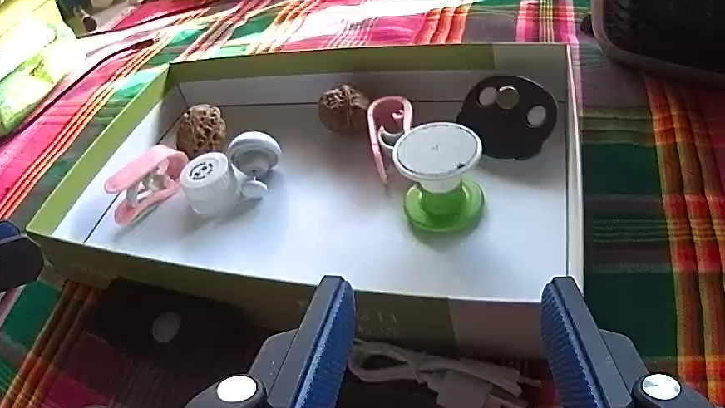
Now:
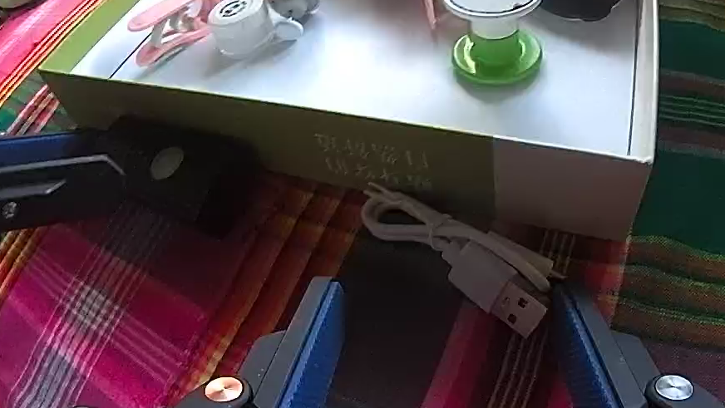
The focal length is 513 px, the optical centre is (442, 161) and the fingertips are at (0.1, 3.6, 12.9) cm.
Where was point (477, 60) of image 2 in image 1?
[427, 210]
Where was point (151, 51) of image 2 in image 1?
[128, 210]
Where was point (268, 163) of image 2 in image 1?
[256, 320]
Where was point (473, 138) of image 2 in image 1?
[432, 300]
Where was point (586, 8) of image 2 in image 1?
[519, 148]
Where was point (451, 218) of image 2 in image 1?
[429, 354]
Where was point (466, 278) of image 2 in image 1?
[452, 399]
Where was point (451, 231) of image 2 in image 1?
[431, 365]
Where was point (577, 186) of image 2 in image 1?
[523, 328]
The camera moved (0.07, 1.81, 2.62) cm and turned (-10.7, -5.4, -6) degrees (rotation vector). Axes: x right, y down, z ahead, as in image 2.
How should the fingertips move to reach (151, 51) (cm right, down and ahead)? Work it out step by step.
Match in image 1: (128, 210)
Lens distortion: too large to triangulate
Depth by eye ≈ 20.8 cm
Right of the camera ≈ -13.6 cm
Down from the camera ≈ -5.1 cm
From the fingertips = (right, down, depth) − fingertips = (-13.6, -5.1, 20.8) − (0.1, 3.6, 12.9) = (-13.7, -8.7, 7.9) cm
Between the fingers? no
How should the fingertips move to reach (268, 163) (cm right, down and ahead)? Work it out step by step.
Match in image 1: (256, 320)
Lens distortion: too large to triangulate
Depth by eye ≈ 15.6 cm
Right of the camera ≈ -5.5 cm
Down from the camera ≈ 0.1 cm
From the fingertips = (right, down, depth) − fingertips = (-5.5, 0.1, 15.6) − (0.1, 3.6, 12.9) = (-5.6, -3.5, 2.7) cm
Between the fingers? no
